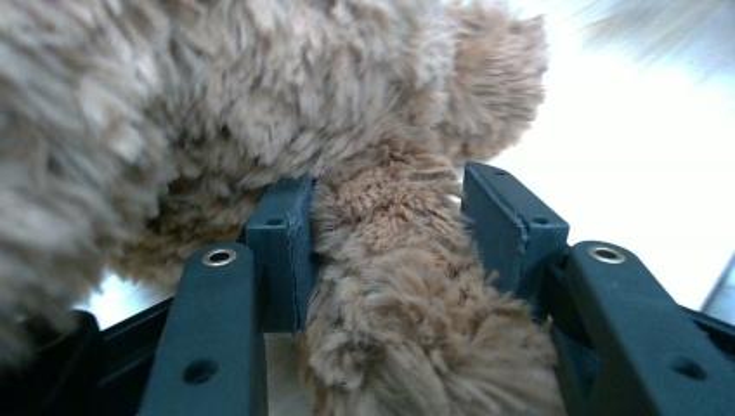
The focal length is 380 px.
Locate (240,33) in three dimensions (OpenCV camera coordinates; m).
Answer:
(-0.027, -0.038, 0.080)

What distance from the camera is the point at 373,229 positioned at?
0.322 ft

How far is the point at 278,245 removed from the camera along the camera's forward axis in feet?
0.264

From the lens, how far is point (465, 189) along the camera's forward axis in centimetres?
11.0

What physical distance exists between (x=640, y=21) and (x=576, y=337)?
254mm

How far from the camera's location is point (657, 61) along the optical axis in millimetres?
220

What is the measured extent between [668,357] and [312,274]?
7.2 centimetres

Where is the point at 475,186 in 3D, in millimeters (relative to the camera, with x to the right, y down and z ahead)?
(29, -6, 102)

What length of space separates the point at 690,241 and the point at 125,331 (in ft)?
0.693

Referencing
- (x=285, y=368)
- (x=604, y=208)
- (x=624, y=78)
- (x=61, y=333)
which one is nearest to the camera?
(x=61, y=333)

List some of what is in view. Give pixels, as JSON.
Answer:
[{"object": "furry leg", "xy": [394, 295]}]

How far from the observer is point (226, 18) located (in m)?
0.079

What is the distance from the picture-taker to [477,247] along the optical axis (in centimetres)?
10.0

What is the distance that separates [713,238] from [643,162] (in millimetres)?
44

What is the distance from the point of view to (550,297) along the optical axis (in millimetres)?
81

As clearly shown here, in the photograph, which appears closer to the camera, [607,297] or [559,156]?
[607,297]

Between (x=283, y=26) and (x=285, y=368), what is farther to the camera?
(x=285, y=368)

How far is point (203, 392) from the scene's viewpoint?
0.047 m
